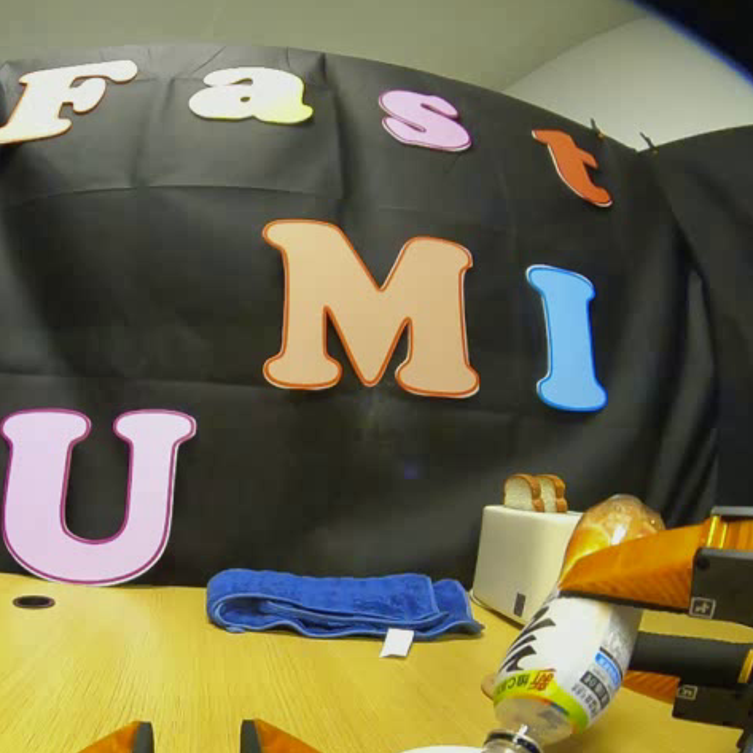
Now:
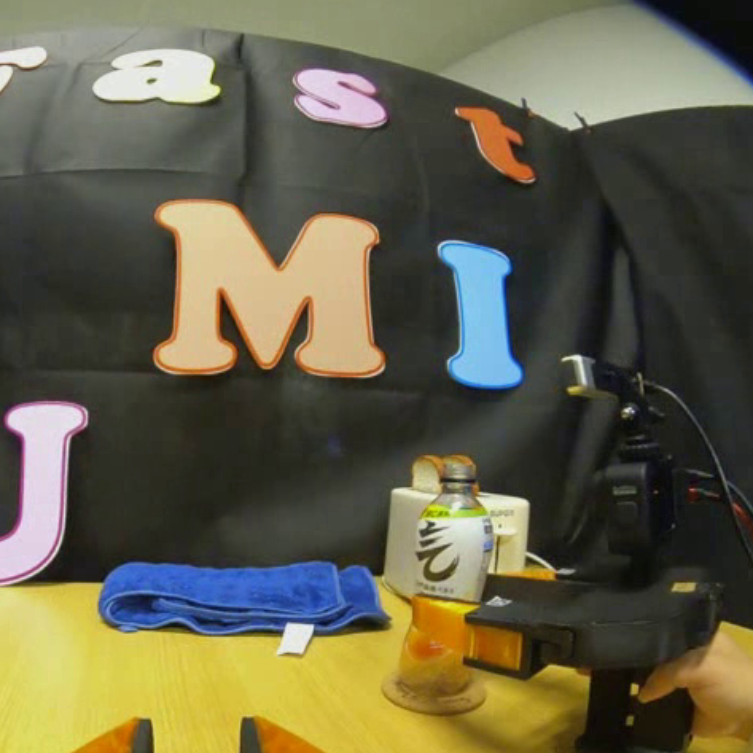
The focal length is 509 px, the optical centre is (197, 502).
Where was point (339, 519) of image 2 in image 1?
[435, 533]
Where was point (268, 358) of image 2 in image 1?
[371, 376]
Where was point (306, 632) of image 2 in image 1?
[407, 637]
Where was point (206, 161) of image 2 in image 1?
[306, 181]
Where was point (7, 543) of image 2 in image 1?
[111, 545]
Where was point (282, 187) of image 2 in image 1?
[379, 208]
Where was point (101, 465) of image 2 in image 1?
[206, 473]
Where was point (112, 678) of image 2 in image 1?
[219, 677]
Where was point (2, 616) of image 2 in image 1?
[107, 615]
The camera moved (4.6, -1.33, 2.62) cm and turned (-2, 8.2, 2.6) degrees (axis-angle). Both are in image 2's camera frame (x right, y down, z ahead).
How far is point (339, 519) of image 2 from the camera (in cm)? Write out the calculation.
In image 1: (435, 533)
Lens distortion: too large to triangulate
Depth by eye ≈ 81.4 cm
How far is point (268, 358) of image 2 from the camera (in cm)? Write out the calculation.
In image 1: (371, 376)
Lens distortion: too large to triangulate
Depth by eye ≈ 74.1 cm
